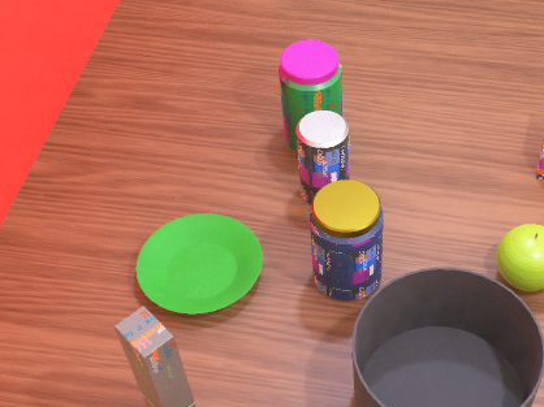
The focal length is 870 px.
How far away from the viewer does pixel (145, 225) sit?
about 116.9 cm

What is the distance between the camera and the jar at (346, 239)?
about 97.4 cm

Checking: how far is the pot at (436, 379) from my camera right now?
about 97.8 cm

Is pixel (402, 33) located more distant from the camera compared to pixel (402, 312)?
yes

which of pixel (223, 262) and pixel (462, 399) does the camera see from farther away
pixel (223, 262)

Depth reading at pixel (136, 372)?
about 90.9 cm

